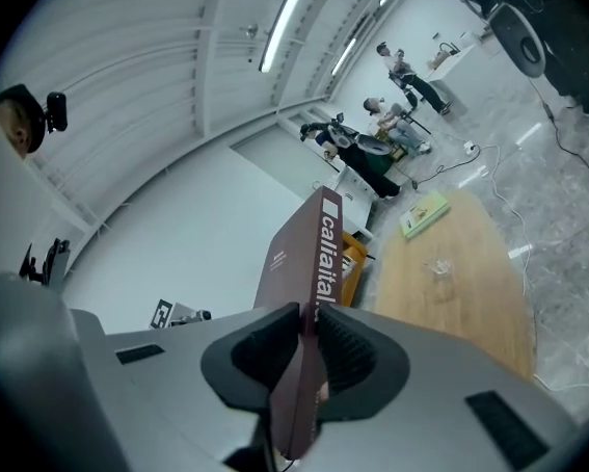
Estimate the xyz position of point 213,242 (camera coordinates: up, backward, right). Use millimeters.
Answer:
(-85, -1715, -929)

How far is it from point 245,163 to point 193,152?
0.852m

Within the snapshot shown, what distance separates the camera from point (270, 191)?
88.85 inches

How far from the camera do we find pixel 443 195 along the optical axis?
20.96 inches

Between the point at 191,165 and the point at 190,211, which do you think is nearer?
the point at 190,211

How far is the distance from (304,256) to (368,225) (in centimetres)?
240.6

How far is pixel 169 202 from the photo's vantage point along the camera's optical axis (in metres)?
1.676

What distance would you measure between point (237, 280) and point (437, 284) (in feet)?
5.598

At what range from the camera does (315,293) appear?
11.6 centimetres

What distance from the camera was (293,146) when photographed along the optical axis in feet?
10.557

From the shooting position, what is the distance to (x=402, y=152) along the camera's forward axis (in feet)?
7.949

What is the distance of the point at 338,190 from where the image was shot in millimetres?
2012

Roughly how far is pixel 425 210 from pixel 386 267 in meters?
0.333

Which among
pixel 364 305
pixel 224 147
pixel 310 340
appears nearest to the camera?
pixel 310 340

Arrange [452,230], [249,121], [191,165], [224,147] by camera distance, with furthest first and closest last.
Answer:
[249,121] > [224,147] > [191,165] > [452,230]

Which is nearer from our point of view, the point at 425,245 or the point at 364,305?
the point at 425,245

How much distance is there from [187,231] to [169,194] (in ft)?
1.924

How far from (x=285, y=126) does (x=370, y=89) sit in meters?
3.078

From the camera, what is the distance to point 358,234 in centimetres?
216.3

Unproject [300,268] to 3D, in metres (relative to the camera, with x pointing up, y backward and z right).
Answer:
(-0.029, -0.135, 0.005)

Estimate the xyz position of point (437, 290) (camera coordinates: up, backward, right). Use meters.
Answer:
(-0.184, -0.373, 0.451)

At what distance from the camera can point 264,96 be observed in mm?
2595
